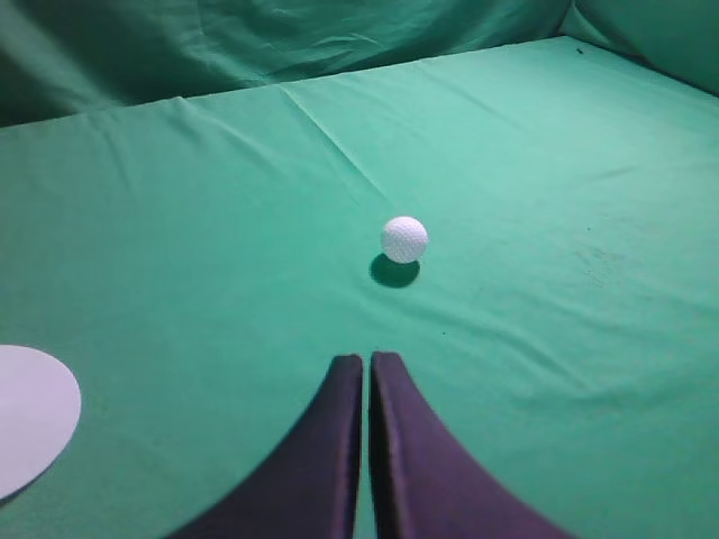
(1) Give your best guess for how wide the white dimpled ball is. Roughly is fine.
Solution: 0.04 m.
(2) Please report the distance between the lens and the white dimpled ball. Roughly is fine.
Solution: 0.44 m.
